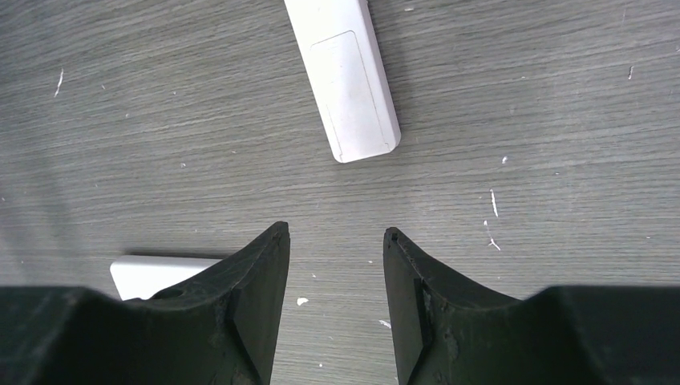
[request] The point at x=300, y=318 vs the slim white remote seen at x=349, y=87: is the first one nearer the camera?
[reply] No.
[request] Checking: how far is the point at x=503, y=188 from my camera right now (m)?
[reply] ~0.190 metres.
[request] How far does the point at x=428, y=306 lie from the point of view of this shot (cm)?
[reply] ~7.0 centimetres.
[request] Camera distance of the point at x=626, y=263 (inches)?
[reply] ~7.3 inches.
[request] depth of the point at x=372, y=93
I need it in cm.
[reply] ~17.0 centimetres.
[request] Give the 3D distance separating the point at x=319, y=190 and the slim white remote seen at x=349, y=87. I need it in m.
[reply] ~0.074 metres.
